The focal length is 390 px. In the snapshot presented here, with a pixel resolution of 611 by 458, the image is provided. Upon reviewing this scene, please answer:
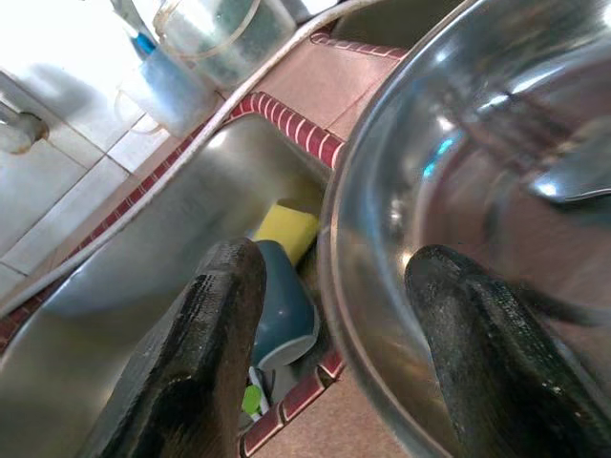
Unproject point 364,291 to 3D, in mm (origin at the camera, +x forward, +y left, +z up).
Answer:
(132, -19, -22)

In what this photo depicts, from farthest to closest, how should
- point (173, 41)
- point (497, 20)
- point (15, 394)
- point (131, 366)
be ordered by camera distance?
point (15, 394), point (173, 41), point (497, 20), point (131, 366)

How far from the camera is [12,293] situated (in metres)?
0.468

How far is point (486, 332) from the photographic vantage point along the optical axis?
0.067 metres

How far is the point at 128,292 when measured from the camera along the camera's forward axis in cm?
43.5

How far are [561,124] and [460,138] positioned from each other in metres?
0.035

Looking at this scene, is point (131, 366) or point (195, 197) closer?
point (131, 366)

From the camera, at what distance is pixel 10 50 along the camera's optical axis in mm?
375

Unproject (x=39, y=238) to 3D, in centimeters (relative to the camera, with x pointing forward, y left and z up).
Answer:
(46.4, 32.6, -1.3)

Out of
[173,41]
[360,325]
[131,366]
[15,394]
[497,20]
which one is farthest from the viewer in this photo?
[15,394]

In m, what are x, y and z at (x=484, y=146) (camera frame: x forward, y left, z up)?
(0.155, -0.071, 0.033)

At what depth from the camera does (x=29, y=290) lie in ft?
1.333

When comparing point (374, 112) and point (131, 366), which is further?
point (374, 112)

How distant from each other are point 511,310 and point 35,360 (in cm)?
48.5

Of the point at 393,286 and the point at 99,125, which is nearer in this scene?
the point at 393,286

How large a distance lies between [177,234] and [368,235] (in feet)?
1.059

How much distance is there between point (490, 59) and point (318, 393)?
139mm

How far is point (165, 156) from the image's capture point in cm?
42.7

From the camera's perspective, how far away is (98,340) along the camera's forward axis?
441 millimetres

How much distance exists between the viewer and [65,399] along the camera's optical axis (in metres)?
0.413

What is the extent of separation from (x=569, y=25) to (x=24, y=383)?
515 mm

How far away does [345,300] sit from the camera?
0.123 metres

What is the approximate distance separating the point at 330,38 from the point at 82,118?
28.7 cm
